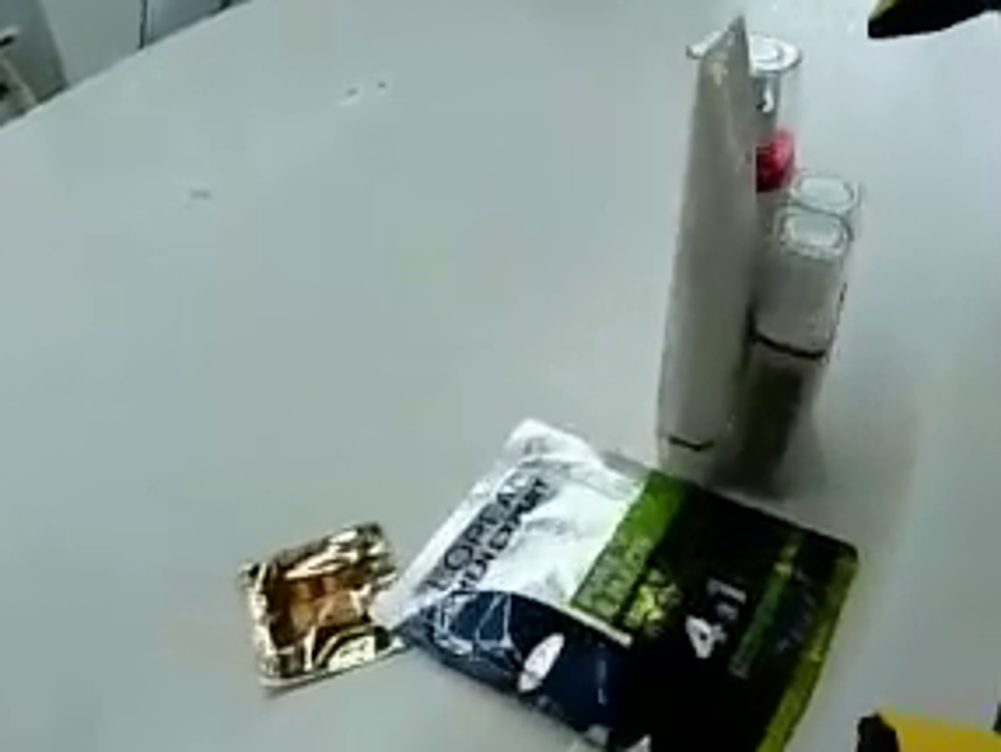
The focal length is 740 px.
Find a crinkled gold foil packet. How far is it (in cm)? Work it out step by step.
Pixel: (309, 596)
Opposite edges: (254, 625), (379, 590)
Apparent size = sqrt((379 - 254)^2 + (625 - 590)^2) = 130 px
Physical size ≈ 5.2 cm
Distance = focal length * physical size / apparent size = 740 * 5.2 / 130 = 29.6 cm
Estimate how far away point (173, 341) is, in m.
0.432
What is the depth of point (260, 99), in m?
0.720
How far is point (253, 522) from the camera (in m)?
0.320
